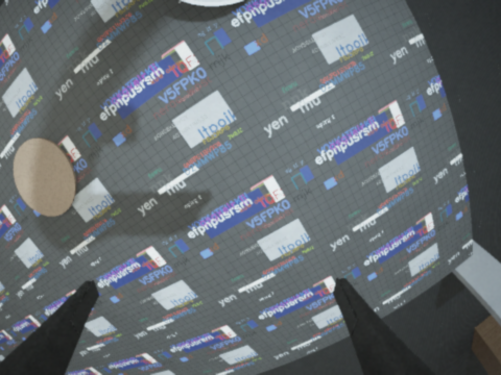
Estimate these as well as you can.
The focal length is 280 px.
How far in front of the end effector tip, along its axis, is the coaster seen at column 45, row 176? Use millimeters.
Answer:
176 mm from the fingertips.
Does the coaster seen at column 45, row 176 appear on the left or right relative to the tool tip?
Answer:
Hmm, left.
